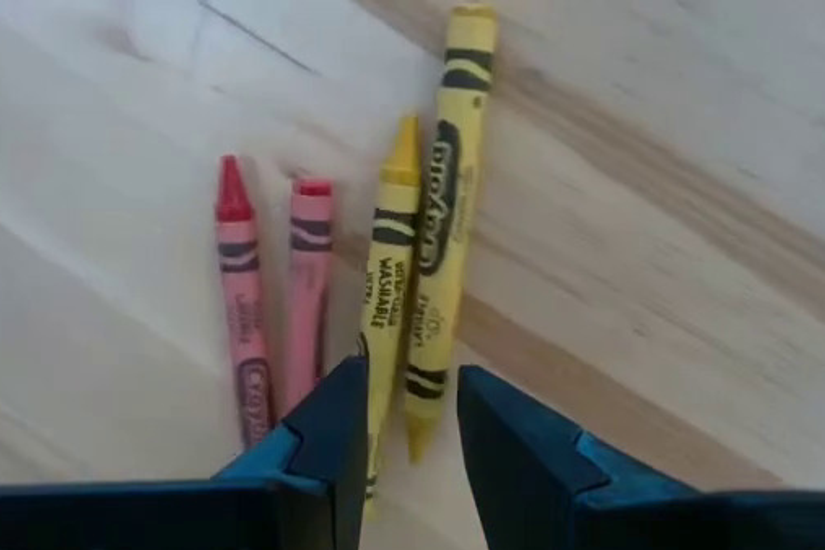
Someone meant to say 'the right one' of the red-pink crayon @ column 238, row 228 and the yellow crayon @ column 451, row 173, as the camera sees them, but said 'the left one' by mistake. Which did they intend, the red-pink crayon @ column 238, row 228 or the yellow crayon @ column 451, row 173?
Answer:
the yellow crayon
Were the wrist camera rolled upside down about its lens axis, would the yellow crayon @ column 451, row 173 show up to the left or right of the red-pink crayon @ column 238, row 228?
Answer:
left
